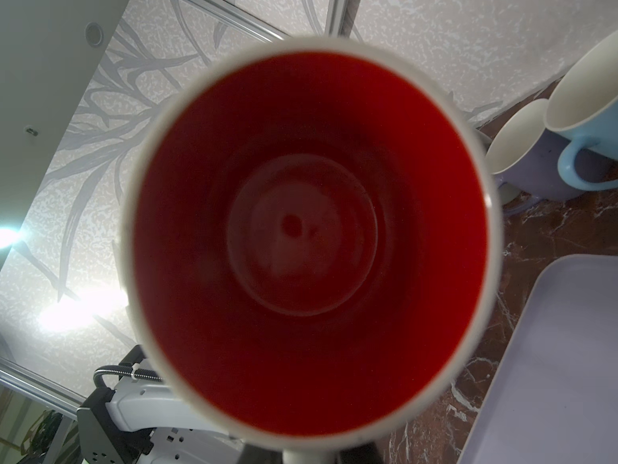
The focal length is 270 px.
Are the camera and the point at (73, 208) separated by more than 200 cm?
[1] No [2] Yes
[1]
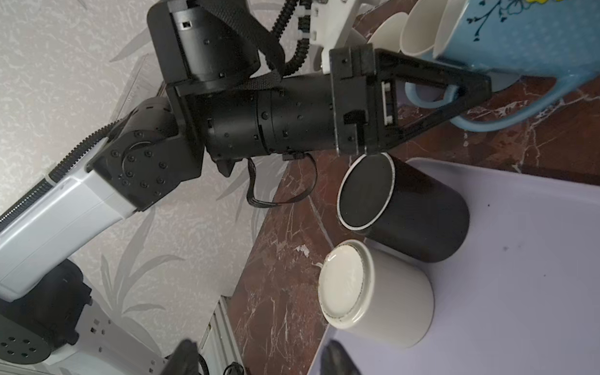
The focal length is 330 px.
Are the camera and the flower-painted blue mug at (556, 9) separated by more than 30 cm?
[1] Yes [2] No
[2]
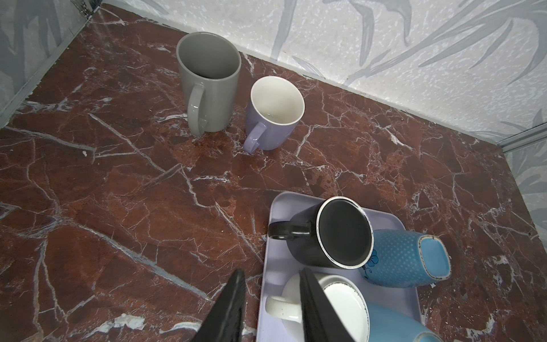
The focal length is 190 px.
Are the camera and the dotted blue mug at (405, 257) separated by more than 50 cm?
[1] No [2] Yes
[1]
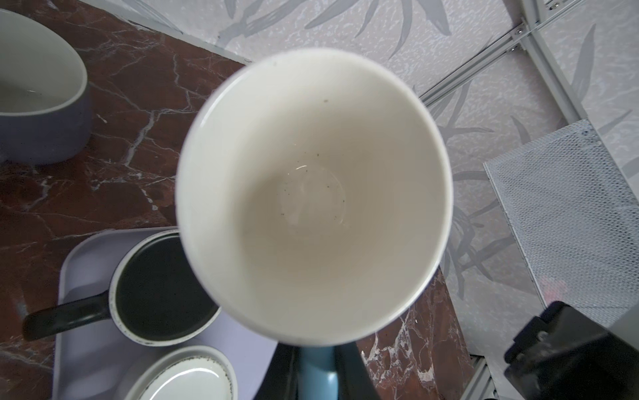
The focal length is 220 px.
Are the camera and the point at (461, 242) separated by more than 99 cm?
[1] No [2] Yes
[1]
